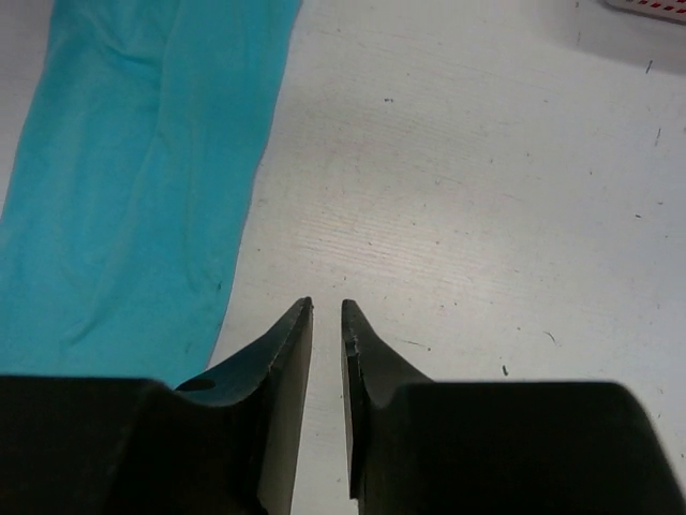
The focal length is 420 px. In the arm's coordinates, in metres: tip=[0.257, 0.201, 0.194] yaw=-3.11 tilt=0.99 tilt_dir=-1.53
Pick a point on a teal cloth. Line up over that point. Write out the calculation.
Teal cloth: at (144, 140)
Where the gripper would land: (336, 308)
Gap right in the image ≈ -0.153 m
Gap up in the image ≈ 0.130 m
Image right, in the arm's axes = (cos(yaw), sin(yaw)) = (cos(-3.11), sin(-3.11)) = (-1.000, -0.032)
Image up, in the arm's axes = (-sin(yaw), cos(yaw)) = (0.032, -1.000)
Move = gap right × image right + gap up × image up = -0.153 × (-1.000, -0.032) + 0.130 × (0.032, -1.000) = (0.157, -0.125) m
Goal = tip + move = (0.257, 0.201) + (0.157, -0.125) = (0.414, 0.076) m
Length of the move = √(0.157² + (-0.125)²) = 0.201 m
Lined up to begin with (within 0.02 m)? 0.201 ≥ 0.02, so no
